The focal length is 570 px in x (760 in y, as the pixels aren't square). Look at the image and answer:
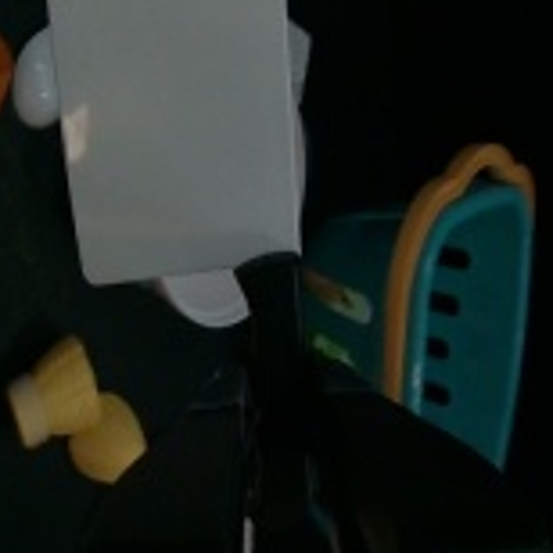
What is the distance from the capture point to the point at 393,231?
411 mm

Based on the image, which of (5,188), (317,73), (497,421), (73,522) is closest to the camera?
(5,188)

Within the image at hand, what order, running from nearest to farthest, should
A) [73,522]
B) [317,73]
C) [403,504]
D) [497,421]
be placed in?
[403,504] < [73,522] < [317,73] < [497,421]

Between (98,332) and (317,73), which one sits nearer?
(98,332)

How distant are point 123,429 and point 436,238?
205 millimetres

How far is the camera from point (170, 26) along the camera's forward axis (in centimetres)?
10.6

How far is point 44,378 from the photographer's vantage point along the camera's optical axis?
0.276 metres

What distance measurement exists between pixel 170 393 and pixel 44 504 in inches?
3.81

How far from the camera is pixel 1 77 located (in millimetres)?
237

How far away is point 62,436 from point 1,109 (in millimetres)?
136

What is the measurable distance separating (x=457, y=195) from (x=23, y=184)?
259mm

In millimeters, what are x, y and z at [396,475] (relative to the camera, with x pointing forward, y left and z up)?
(86, -18, -23)

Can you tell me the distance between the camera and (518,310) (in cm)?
48.4

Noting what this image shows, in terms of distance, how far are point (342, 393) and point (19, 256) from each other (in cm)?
22.5

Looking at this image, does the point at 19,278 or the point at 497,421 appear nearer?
the point at 19,278

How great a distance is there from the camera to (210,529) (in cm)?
7.6

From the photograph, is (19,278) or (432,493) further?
(19,278)

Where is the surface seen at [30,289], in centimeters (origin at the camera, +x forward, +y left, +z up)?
(29.0, 12.9, -0.5)

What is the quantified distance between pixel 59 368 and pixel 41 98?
0.099 m

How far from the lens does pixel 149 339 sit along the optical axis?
13.85 inches

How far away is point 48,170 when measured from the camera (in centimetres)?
29.0

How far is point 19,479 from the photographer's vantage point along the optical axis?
293 mm

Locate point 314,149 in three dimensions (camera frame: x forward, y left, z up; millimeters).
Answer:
(454, -29, 75)
